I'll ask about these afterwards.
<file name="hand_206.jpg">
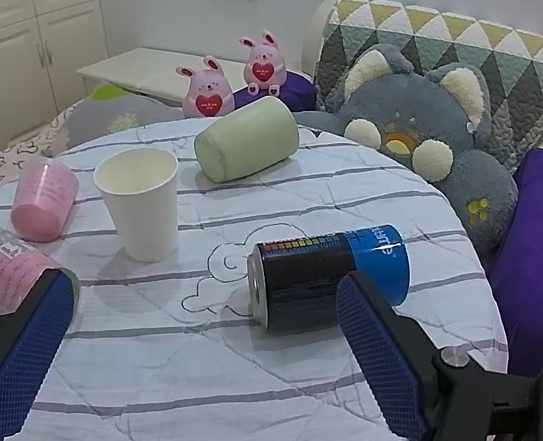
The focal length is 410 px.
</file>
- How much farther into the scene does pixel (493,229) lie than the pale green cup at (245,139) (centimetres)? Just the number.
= 29.7
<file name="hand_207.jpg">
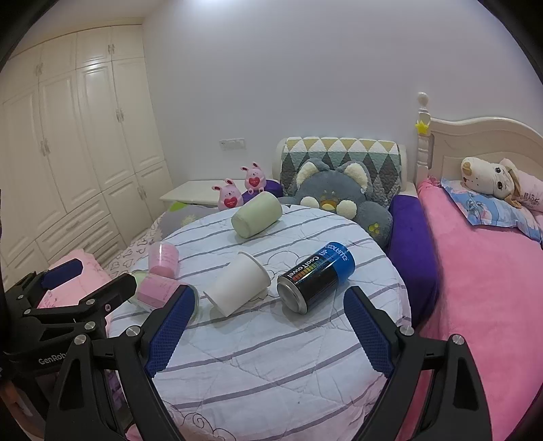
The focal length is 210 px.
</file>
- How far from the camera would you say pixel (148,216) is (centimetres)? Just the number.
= 193.0
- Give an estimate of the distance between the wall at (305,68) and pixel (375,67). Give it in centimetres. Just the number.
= 40.9
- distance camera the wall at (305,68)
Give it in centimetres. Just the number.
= 93.2
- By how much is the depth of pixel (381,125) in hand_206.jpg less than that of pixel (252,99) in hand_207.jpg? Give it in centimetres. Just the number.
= 29.7
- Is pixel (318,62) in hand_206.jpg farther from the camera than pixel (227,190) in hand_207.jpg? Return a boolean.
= true
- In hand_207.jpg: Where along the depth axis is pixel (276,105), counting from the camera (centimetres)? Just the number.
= 116.2
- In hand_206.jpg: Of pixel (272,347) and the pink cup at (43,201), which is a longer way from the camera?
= pink cup at (43,201)
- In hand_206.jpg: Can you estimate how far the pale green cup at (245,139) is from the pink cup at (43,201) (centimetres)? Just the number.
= 22.3
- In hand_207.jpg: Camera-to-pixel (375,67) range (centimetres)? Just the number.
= 74.0
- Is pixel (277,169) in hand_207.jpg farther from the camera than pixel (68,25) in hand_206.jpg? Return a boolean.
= false
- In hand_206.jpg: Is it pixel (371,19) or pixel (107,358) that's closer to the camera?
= pixel (107,358)
